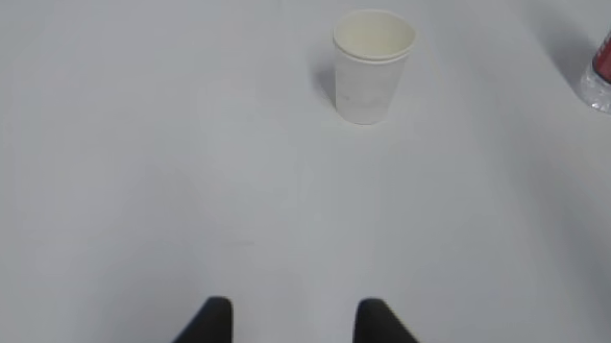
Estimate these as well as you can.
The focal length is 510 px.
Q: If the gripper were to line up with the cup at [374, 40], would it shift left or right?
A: right
